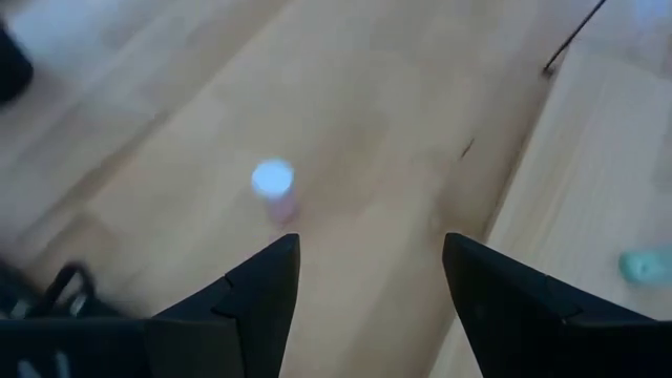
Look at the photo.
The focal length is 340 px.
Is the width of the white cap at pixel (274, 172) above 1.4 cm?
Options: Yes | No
Yes
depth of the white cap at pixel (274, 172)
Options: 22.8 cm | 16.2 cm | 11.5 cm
22.8 cm
